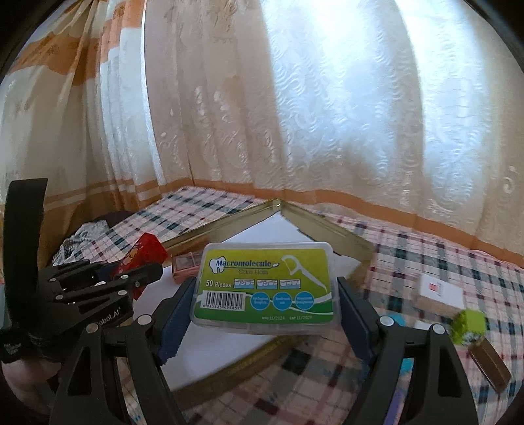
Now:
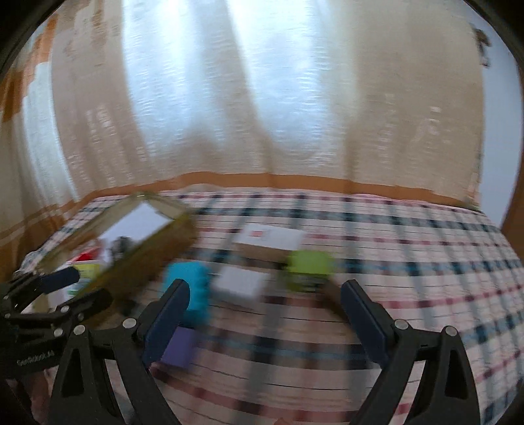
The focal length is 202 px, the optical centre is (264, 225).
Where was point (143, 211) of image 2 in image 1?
[280, 224]
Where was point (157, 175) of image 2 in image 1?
[289, 183]
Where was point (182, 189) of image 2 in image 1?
[315, 205]
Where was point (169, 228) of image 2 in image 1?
[359, 268]
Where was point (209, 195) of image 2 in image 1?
[351, 221]
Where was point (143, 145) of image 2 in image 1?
[279, 145]
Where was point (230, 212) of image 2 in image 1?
[383, 250]
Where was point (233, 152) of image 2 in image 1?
[390, 184]
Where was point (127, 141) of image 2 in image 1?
[256, 134]
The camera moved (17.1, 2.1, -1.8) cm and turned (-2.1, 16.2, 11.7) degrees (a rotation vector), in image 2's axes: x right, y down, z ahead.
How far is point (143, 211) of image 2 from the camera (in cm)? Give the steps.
In image 1: (280, 224)
Lens distortion: too large to triangulate
Depth by eye ~ 35.6 cm
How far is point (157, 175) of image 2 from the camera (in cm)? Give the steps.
In image 1: (289, 183)
Lens distortion: too large to triangulate
Depth by eye ~ 42.3 cm
